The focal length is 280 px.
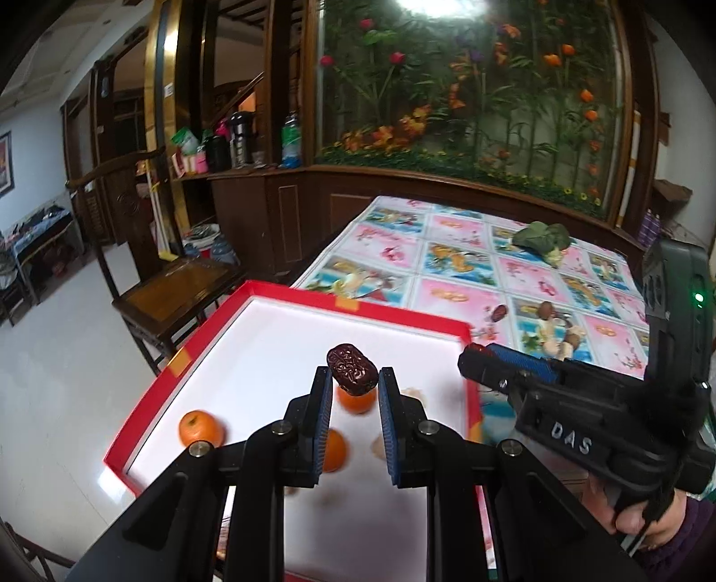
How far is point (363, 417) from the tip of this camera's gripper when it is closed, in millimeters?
97

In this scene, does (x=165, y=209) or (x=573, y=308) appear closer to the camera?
(x=573, y=308)

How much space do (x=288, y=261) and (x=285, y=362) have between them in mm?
1496

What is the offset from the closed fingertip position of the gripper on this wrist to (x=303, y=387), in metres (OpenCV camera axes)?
(-0.045, 0.039, 0.099)

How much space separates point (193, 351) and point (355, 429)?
0.553 ft

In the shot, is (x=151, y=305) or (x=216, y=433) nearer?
(x=216, y=433)

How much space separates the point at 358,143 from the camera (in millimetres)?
1301

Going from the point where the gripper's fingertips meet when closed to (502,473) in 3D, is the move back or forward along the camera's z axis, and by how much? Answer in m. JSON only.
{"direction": "back", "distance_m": 0.075}

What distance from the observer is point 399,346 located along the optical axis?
28.0cm

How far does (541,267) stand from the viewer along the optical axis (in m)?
0.47

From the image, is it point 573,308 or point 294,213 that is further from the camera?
point 294,213

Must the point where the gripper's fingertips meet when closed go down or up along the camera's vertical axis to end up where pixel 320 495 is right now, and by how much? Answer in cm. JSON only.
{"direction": "down", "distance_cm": 9.6}

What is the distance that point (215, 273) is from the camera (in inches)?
36.13

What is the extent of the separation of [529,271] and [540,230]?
0.13m

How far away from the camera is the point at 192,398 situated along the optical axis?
0.679 ft

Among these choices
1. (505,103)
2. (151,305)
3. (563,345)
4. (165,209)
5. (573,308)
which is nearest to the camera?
(563,345)

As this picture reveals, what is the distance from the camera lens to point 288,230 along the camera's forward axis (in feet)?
5.11

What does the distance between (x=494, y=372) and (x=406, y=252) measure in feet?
1.20

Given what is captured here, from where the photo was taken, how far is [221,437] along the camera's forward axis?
17.3 cm

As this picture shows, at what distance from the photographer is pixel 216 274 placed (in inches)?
35.90

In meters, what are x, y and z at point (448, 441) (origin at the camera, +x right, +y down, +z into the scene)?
(0.027, 0.040, 0.070)

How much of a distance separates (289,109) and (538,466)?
1.82 m

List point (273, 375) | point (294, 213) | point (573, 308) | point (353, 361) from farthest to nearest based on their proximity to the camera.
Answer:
1. point (294, 213)
2. point (573, 308)
3. point (273, 375)
4. point (353, 361)

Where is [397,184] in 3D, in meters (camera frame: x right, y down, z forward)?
(0.213, -0.601, 1.298)

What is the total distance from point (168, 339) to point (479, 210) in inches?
56.49

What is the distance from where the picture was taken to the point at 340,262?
1.383 feet

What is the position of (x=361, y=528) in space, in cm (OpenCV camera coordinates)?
(0.4, 14.7, 13.5)
